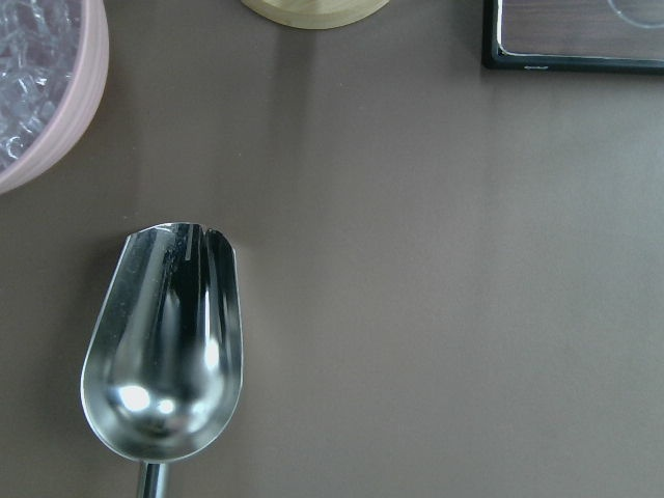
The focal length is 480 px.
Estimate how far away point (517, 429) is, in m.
0.34
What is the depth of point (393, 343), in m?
0.34
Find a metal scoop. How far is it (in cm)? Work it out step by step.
Location: (162, 374)
Edge pixels: (136, 459), (208, 229)
Span in pixels = √((208 − 136)² + (459 − 229)²) = 241 px
Physical span ≈ 14.6 cm
Distance from the camera = focal length × physical span / span in pixels = 480 × 14.6 / 241 = 29.1 cm
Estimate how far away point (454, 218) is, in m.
0.33
